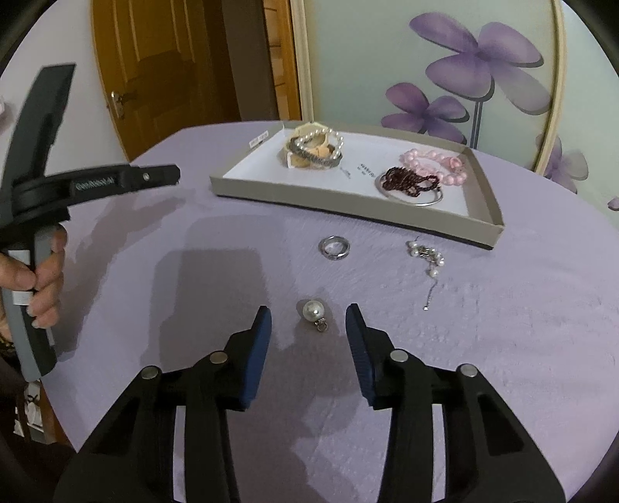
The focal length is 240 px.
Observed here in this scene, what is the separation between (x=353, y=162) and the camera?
28.2 cm

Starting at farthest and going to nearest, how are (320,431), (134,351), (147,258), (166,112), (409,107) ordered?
(166,112)
(409,107)
(147,258)
(134,351)
(320,431)

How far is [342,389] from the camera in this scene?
11.6cm

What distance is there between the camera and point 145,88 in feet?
2.819

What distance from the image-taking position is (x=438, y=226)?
178 millimetres

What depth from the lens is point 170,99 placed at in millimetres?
1046

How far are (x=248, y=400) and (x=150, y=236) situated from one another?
0.753 feet

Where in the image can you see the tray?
(348, 211)

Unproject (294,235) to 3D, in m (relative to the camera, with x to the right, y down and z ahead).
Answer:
(-0.012, -0.014, 0.201)

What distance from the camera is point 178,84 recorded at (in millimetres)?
1050

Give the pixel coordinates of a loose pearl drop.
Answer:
(312,310)

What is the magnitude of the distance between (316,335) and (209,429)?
100 millimetres

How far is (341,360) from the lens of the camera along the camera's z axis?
0.127 m

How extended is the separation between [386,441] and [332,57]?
823 millimetres

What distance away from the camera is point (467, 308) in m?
0.138

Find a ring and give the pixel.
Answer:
(325, 248)

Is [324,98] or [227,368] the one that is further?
[324,98]

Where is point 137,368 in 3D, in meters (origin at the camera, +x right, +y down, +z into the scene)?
(-0.124, 0.084, 0.123)

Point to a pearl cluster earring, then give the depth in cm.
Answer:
(426, 254), 17.2 cm

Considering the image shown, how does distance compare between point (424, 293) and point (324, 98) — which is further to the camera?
point (324, 98)

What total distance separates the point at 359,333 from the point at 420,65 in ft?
2.407
